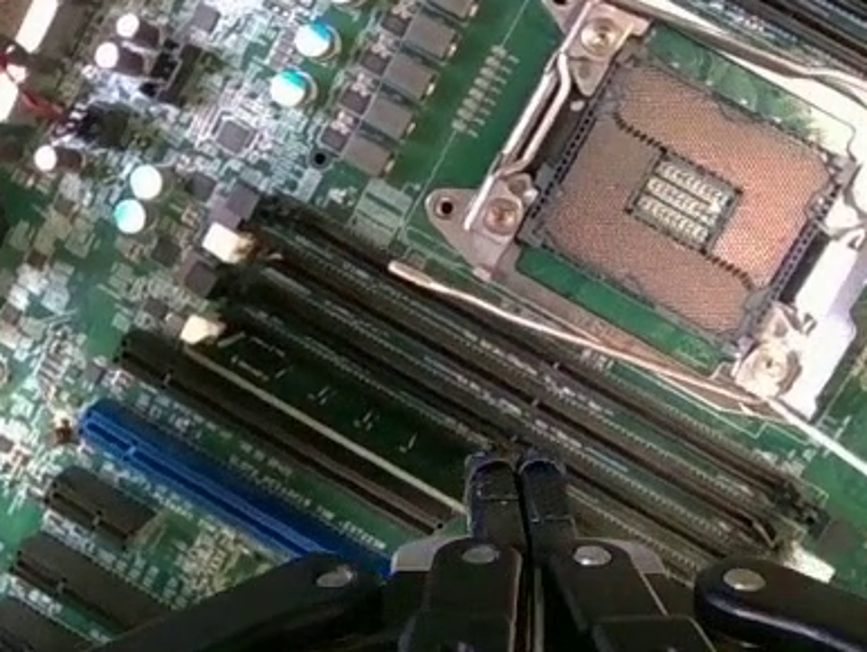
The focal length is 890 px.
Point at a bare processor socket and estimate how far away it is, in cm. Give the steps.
Pixel: (677, 194)
Edge pixels: (574, 139), (799, 261)
Size in pixels = √((799 − 574)² + (261 − 139)²) = 256 px
Physical size ≈ 5.8 cm
Distance from the camera = focal length × physical size / size in pixels = 890 × 5.8 / 256 = 20.2 cm
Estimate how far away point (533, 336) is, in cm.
20.8
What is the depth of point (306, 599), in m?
0.098
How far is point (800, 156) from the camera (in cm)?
19.9
